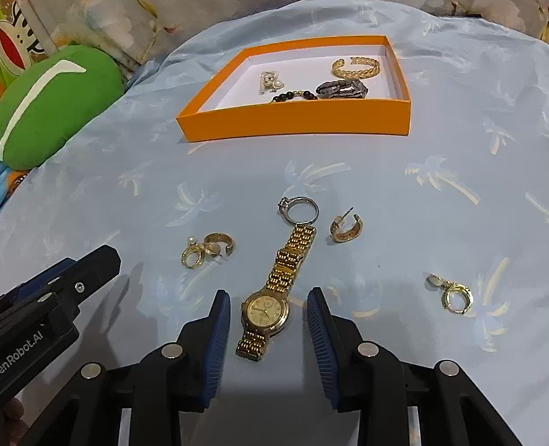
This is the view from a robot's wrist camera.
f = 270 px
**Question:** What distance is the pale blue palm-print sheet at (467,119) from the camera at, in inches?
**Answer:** approx. 7.6 inches

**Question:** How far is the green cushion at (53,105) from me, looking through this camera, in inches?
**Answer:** approx. 15.3 inches

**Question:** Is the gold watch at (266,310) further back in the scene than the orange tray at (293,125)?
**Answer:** no

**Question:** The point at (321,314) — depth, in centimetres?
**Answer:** approx. 10.1 centimetres

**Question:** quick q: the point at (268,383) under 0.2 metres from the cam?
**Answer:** yes

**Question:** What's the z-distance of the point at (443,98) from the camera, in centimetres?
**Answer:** approx. 21.9 centimetres

